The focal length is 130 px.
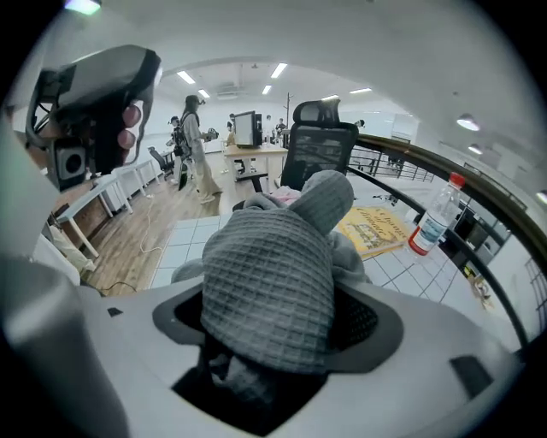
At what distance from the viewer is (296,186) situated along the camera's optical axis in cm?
87.0

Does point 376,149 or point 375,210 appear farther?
point 376,149

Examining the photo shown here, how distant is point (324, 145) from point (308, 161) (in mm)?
150

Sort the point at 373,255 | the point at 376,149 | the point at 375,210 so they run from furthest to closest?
the point at 376,149, the point at 375,210, the point at 373,255

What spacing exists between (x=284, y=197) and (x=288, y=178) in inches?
8.11

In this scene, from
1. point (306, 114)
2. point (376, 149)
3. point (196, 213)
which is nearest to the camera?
point (376, 149)

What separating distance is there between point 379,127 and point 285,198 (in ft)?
19.030

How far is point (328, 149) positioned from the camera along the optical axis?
65.2 cm

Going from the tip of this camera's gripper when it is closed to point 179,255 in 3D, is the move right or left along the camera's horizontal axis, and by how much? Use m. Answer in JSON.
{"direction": "left", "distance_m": 0.212}

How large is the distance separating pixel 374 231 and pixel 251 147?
1780 millimetres

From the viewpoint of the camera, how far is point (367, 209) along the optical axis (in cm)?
35.1

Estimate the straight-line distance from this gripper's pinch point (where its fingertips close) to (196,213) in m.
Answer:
1.947

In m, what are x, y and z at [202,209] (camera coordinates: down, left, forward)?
(-0.078, 1.096, 1.794)

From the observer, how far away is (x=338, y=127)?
560 millimetres

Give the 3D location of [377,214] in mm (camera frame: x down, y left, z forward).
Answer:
(0, -313, 329)

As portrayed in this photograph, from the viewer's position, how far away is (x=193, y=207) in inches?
71.40

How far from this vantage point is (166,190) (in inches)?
90.91

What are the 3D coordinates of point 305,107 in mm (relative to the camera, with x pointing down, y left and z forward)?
(-676, -197, 660)

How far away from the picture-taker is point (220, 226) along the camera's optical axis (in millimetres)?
336

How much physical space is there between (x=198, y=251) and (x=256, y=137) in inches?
65.09

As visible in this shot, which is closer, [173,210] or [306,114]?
[306,114]

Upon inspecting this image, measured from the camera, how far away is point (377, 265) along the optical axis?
0.720 ft

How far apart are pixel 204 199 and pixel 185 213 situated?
38.1 centimetres

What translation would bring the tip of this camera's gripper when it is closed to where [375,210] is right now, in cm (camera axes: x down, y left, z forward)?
(-6.4, -32.8, 23.8)

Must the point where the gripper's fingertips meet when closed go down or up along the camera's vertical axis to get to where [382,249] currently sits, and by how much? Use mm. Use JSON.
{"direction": "down", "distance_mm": 28}

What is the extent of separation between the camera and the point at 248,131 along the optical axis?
1.442 meters

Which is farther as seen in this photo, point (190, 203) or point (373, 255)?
point (190, 203)
